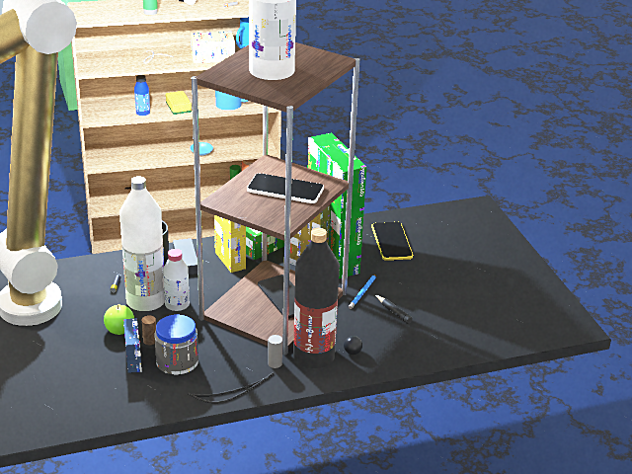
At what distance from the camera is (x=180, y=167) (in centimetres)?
384.4

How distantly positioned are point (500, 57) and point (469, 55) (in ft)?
0.46

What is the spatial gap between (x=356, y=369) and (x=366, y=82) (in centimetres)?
276.6

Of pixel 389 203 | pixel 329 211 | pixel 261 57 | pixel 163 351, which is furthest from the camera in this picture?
pixel 389 203

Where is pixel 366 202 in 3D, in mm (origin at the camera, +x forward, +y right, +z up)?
(4111, 185, 124)

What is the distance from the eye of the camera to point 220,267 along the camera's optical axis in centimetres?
264.3

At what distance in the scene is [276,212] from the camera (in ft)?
7.53

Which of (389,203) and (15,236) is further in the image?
(389,203)

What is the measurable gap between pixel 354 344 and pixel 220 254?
460 mm

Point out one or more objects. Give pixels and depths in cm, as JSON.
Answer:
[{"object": "cylinder", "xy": [148, 330], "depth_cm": 237.5}]

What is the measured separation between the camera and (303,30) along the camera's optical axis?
5397 mm

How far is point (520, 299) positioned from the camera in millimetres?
2573

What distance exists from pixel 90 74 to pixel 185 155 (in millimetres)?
436

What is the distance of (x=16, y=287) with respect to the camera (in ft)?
7.78

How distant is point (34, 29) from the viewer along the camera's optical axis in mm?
2113

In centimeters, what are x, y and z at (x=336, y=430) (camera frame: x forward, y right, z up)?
(311.6, 5.6, -53.3)

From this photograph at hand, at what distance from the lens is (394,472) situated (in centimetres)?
298.8

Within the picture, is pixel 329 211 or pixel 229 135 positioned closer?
pixel 329 211
